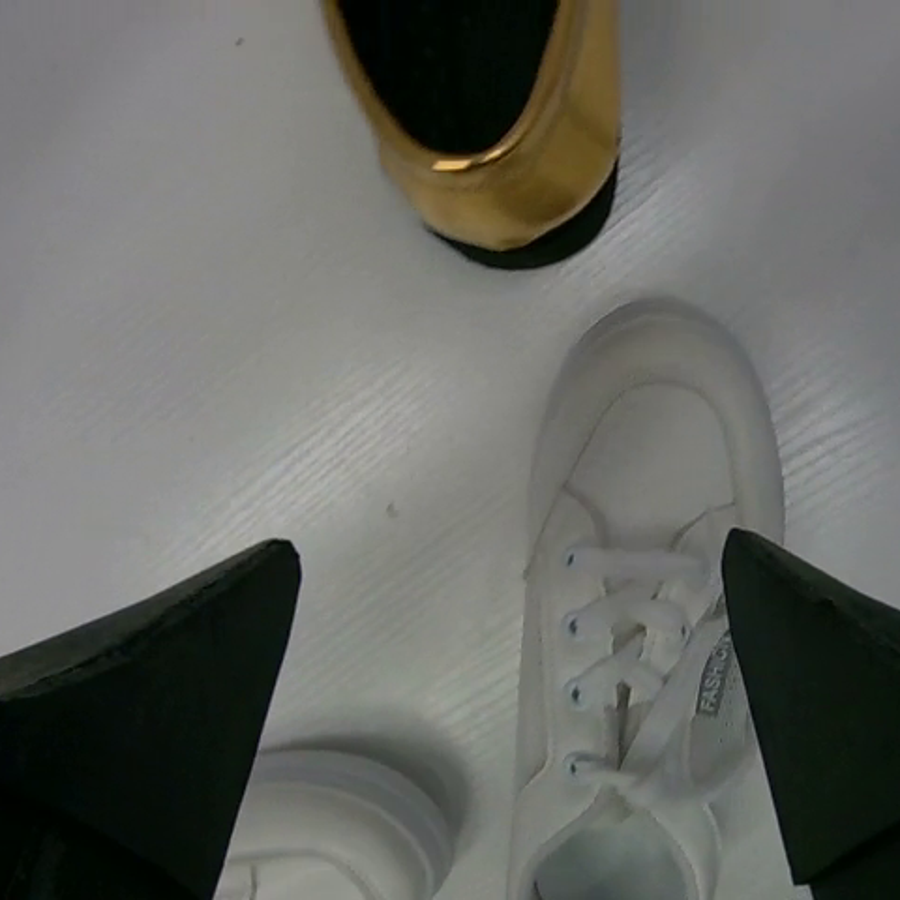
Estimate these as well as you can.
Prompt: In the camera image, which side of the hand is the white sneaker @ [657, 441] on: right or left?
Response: right

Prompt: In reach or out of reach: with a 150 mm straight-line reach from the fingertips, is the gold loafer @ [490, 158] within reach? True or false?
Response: true

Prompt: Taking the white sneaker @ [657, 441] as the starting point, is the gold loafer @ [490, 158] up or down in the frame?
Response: up

